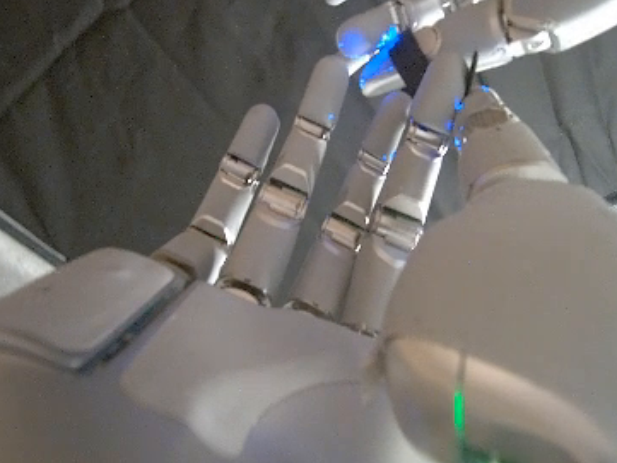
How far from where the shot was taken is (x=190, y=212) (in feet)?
2.257

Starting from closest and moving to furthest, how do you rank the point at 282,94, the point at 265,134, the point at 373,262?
the point at 373,262, the point at 265,134, the point at 282,94

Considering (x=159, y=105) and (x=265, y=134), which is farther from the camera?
(x=159, y=105)

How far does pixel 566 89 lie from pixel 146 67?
67.2cm

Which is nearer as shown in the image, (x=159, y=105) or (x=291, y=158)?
(x=291, y=158)

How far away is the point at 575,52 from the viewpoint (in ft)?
1.905

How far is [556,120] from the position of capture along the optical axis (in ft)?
2.086

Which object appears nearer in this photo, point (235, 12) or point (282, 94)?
point (235, 12)

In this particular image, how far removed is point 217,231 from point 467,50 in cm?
11.0

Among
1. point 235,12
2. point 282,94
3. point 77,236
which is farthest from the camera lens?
point 77,236

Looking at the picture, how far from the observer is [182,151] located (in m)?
0.632

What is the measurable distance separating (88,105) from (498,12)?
2.009ft

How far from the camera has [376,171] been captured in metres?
0.139

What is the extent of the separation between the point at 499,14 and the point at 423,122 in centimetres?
4.8

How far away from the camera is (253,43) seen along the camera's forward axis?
560mm

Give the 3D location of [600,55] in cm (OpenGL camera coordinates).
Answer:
(47.7, 26.5, -58.5)

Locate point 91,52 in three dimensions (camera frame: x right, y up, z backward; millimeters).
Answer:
(-304, 235, -554)

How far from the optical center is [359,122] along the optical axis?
62.8cm

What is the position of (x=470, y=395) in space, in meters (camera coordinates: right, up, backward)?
(0.021, -0.019, -0.047)

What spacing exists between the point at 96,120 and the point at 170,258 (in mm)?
584

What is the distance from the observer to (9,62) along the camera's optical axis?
550 millimetres

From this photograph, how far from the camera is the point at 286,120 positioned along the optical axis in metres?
0.619

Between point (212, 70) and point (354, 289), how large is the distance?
538 mm
